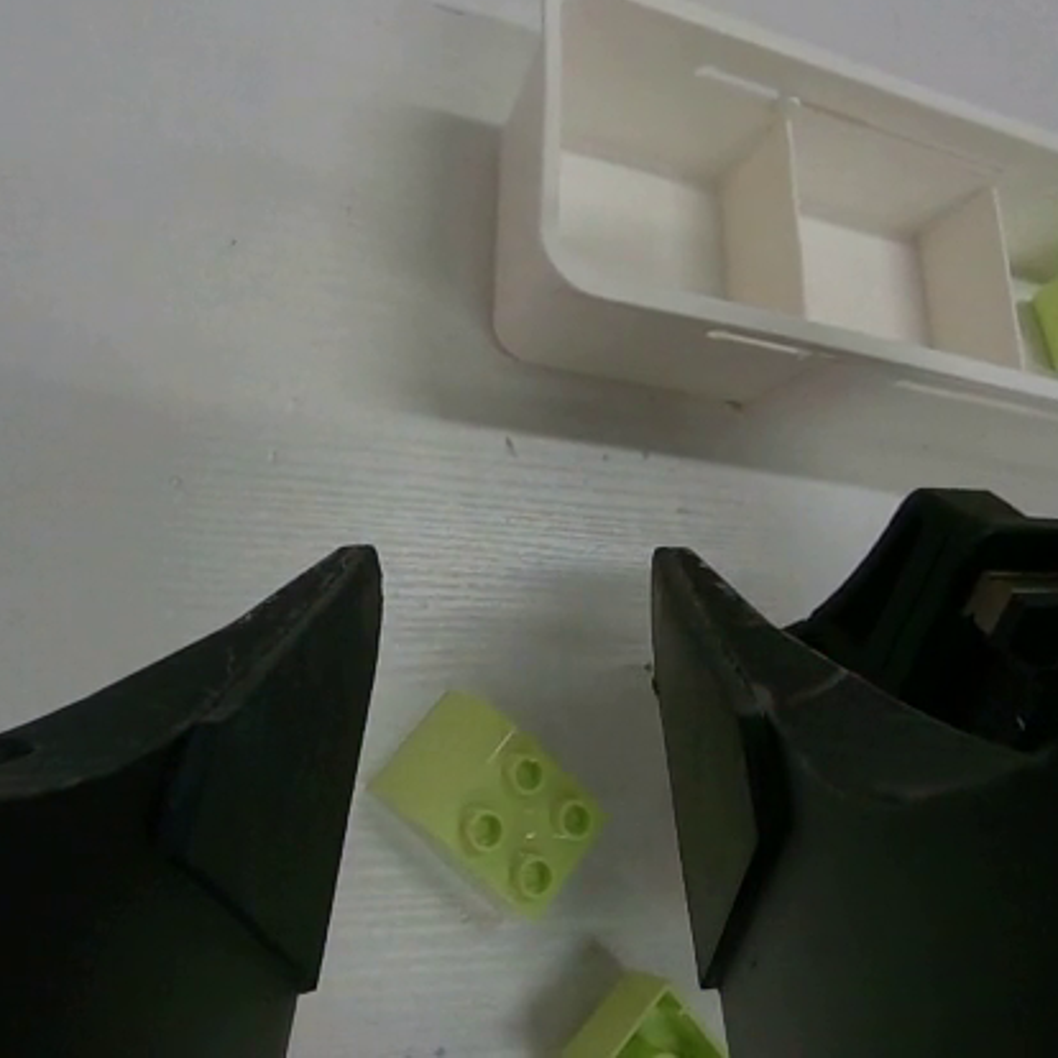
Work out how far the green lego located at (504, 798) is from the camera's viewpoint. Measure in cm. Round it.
23 centimeters

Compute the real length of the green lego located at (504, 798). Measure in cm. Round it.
5 centimeters

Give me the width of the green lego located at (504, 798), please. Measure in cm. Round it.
3 centimeters

